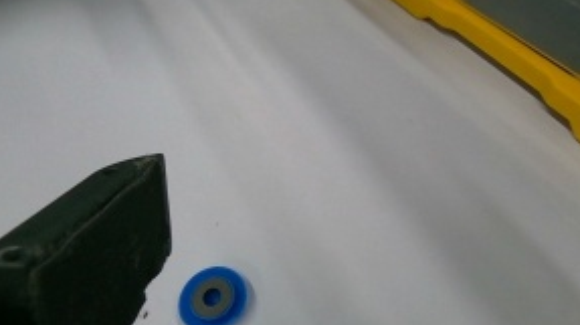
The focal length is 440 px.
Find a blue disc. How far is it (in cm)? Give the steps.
Position in the image: (213, 299)
Edge pixels: (191, 279), (234, 321)
Size in pixels = √((234 - 191)² + (321 - 279)²) = 60 px
Physical size ≈ 2.8 cm
Distance from the camera = focal length · physical size / size in pixels = 440 · 2.8 / 60 = 20.5 cm
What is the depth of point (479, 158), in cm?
25.0
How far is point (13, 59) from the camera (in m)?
0.31
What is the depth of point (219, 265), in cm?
20.9
